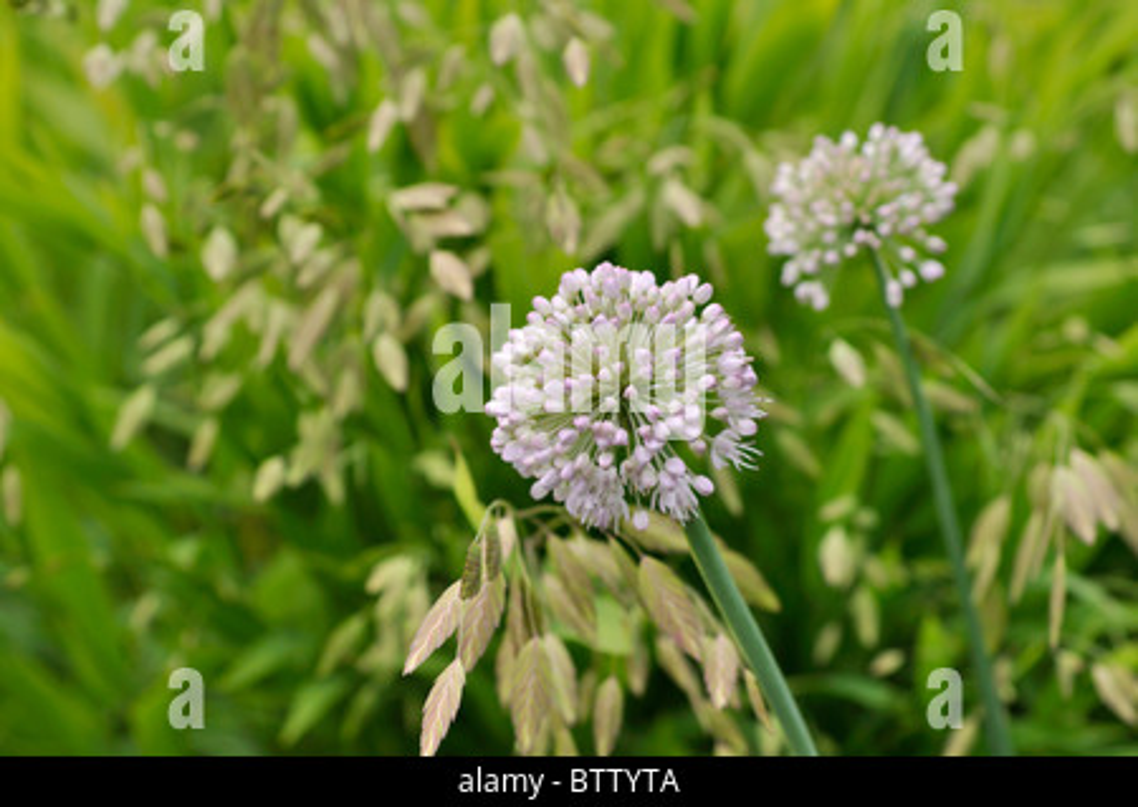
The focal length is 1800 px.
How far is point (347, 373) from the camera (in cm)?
46.1
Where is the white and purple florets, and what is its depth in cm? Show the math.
Position in the image: (623, 395)
Edges: (489, 413), (752, 370)
Apparent size = √((752 − 489)² + (413 − 370)²) = 266 px
Real size ≈ 4.7 cm
Distance = focal length × real size ÷ apparent size = 1800 × 4.7 ÷ 266 = 31.8 cm
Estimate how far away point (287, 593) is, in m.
0.52
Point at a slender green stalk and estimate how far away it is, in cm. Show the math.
Position in the image: (949, 529)
Edges: (873, 251), (1005, 752)
Apparent size = √((1005 − 873)² + (752 − 251)²) = 518 px
Real size ≈ 11.8 cm
Distance = focal length × real size ÷ apparent size = 1800 × 11.8 ÷ 518 = 41.0 cm
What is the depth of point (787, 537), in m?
0.54
